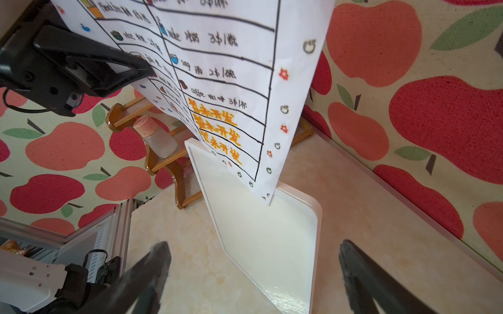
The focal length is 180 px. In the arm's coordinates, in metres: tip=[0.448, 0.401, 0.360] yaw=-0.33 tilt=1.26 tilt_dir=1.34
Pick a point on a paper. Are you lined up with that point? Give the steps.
Paper: pixel (231, 55)
Where the gripper would land, going straight down: (301, 304)
Offset right in the picture: about 0.008 m, after correcting for the viewing angle (in raw pixels, the point is left of the landing spot)
Offset up in the picture: about 0.079 m
Picture right, in the arm's axes = (cos(yaw), sin(yaw)) = (cos(-0.33), sin(-0.33)) = (0.946, -0.324)
Picture up, in the arm's axes = (-sin(yaw), cos(yaw)) = (0.324, 0.946)
Move = offset right * picture right + offset up * picture up = 0.008 * (0.946, -0.324) + 0.079 * (0.324, 0.946) = (0.033, 0.072) m
New position = tip + move = (0.448, 0.401) + (0.033, 0.072) = (0.481, 0.473) m
Distance to move = sqrt(0.033^2 + 0.072^2) = 0.079 m
Lined up (within 0.02 m)? 0.079 >= 0.02, so no
